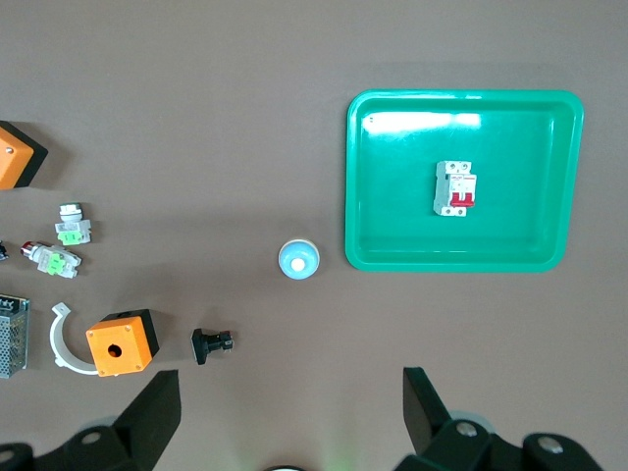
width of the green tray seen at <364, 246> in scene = 33.1 centimetres
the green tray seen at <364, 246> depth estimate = 59.7 centimetres
